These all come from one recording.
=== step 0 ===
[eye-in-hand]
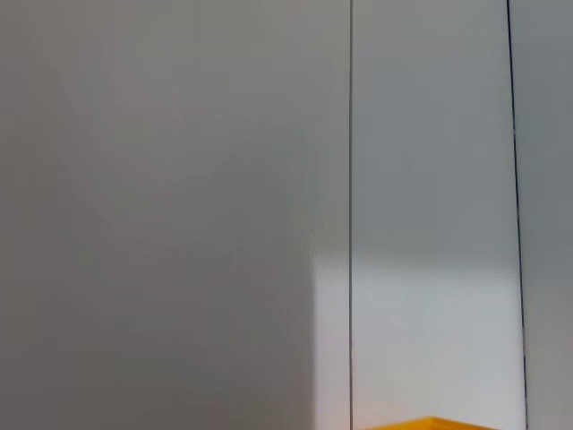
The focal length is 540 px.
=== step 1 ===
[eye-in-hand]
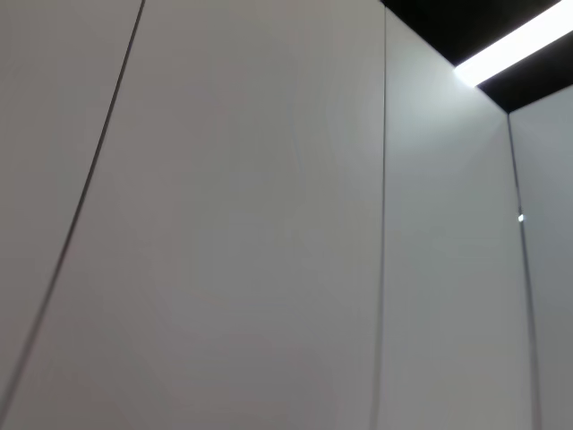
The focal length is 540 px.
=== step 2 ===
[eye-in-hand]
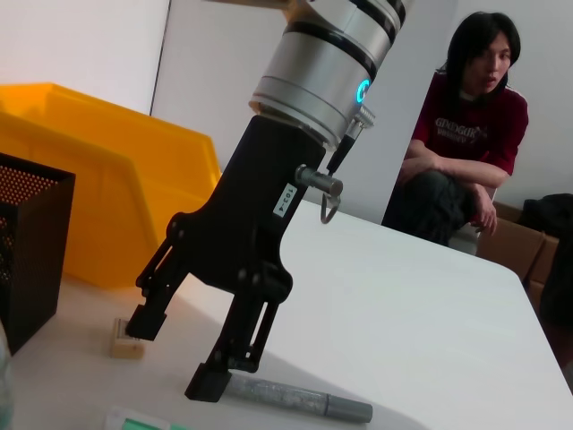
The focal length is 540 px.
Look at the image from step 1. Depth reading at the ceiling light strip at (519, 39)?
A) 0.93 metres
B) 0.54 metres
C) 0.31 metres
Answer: A
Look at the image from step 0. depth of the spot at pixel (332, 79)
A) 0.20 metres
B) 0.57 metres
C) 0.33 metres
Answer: B
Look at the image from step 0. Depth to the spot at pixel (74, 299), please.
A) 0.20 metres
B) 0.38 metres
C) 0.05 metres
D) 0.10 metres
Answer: B
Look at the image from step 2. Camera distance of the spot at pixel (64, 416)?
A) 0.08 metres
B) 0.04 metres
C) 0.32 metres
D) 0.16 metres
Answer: C
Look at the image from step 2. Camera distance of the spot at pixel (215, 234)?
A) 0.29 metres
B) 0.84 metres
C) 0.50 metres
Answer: A
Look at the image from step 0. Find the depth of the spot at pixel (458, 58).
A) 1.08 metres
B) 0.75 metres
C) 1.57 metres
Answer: B
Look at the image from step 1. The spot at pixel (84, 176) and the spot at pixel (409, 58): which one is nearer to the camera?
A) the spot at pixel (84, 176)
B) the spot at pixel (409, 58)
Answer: A
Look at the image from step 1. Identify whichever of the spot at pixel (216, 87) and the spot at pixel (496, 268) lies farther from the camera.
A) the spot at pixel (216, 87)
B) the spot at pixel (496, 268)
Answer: B
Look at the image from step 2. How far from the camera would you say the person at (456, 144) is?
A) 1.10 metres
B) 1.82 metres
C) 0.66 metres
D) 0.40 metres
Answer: B
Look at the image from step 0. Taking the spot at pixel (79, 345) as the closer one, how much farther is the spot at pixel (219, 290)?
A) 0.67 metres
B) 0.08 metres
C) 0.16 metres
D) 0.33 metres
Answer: B
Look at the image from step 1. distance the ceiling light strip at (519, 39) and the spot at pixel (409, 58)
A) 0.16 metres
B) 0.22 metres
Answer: B
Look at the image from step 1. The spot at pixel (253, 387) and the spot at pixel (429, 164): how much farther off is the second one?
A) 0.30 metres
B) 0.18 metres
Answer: A
